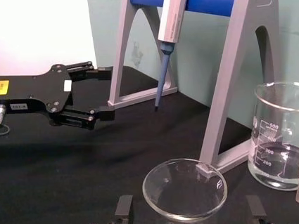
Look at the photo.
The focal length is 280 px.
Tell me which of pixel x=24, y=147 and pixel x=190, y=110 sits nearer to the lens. Pixel x=24, y=147 is in front.
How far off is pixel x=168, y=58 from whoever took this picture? Pixel x=168, y=58 sits about 40.5 cm away.
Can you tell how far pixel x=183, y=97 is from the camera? Approximately 62.1 cm.
